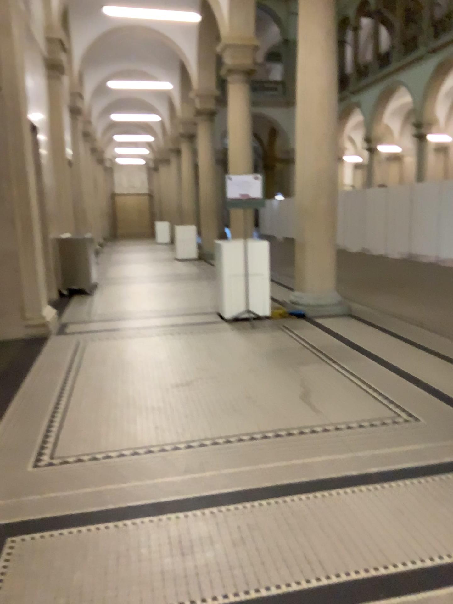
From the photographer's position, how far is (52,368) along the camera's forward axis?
14.8ft

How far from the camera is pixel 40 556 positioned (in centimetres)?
206

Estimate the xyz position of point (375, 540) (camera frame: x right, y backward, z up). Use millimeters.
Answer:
(621, -2084, -1010)

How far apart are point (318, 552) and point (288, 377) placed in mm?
2101

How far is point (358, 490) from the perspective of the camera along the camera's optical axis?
245 cm

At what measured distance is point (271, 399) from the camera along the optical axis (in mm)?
3645

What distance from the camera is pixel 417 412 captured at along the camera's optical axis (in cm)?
333

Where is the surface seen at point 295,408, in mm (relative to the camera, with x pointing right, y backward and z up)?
(473, -3471, -756)

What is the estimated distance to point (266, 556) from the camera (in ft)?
6.59

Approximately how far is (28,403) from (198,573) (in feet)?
7.47

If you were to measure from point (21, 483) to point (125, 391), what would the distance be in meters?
1.31

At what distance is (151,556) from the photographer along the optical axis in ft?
6.68

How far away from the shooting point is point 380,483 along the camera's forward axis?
8.23 ft

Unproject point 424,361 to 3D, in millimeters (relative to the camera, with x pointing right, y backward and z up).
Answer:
(1737, -4363, -535)

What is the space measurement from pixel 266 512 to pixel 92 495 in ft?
2.89

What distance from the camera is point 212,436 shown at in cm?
308

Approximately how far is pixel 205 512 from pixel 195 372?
198 cm
